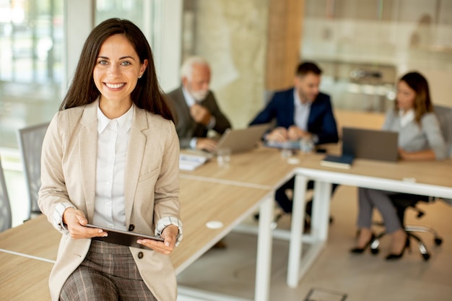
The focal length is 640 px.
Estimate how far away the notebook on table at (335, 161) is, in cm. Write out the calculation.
Opposite edges: (321, 160), (352, 163)
Real span ~ 20.0 cm
Span in pixels = sqrt((352 - 321)**2 + (163 - 160)**2) = 31 px
Distance = focal length * real span / span in pixels = 640 * 20.0 / 31 = 412.9 cm
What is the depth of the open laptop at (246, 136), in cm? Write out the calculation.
Opposite edges: (216, 149), (269, 124)
Real span ~ 39.5 cm
Span in pixels = sqrt((269 - 216)**2 + (149 - 124)**2) = 59 px
Distance = focal length * real span / span in pixels = 640 * 39.5 / 59 = 428.5 cm
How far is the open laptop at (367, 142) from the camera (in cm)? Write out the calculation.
Opposite edges: (342, 141), (397, 147)
Real span ~ 37.5 cm
Span in pixels = sqrt((397 - 342)**2 + (147 - 141)**2) = 55 px
Distance = focal length * real span / span in pixels = 640 * 37.5 / 55 = 436.4 cm
